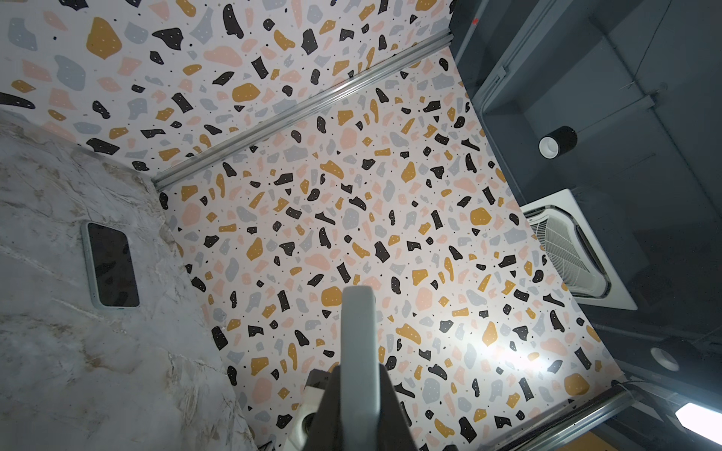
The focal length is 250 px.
Input: I'd like the real length of the phone at (109,262), please.
Output: approximately 14.8 cm
Input: What depth would a depth sensor at the camera report for the phone at (109,262)?
Output: approximately 43.7 cm
